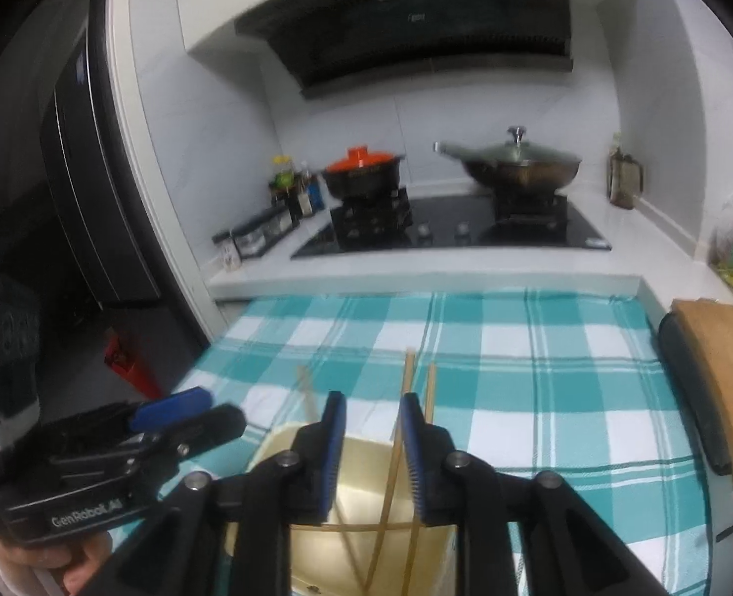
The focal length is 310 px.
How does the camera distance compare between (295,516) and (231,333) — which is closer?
(295,516)

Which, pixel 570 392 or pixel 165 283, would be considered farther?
pixel 165 283

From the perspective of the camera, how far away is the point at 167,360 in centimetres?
104.1

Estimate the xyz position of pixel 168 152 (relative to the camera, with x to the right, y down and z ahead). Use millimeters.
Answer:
(-519, -394, 610)

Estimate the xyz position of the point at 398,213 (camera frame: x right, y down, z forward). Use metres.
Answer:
(0.085, -0.226, 0.792)

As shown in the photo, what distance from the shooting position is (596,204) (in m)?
0.698

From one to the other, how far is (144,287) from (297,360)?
0.701m

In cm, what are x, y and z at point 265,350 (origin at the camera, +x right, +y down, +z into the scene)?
(-18.9, 9.6, 53.8)

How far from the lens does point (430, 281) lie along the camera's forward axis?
549 mm

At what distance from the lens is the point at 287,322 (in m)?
0.601

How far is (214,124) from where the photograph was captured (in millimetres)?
744

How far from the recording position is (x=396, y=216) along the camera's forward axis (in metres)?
0.780

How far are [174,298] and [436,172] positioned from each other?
92.5 cm

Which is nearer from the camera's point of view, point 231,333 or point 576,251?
point 576,251

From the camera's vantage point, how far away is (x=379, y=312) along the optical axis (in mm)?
554

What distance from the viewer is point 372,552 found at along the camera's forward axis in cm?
21.2

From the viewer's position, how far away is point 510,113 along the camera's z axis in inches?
30.09

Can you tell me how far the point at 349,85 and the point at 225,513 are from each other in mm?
1137

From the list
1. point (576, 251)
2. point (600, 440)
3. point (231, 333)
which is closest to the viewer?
point (600, 440)

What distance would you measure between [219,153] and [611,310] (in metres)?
1.062

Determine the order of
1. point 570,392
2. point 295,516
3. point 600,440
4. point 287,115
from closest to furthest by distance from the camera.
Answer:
point 295,516
point 600,440
point 570,392
point 287,115

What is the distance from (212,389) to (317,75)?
36.76 inches

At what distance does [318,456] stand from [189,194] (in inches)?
33.12
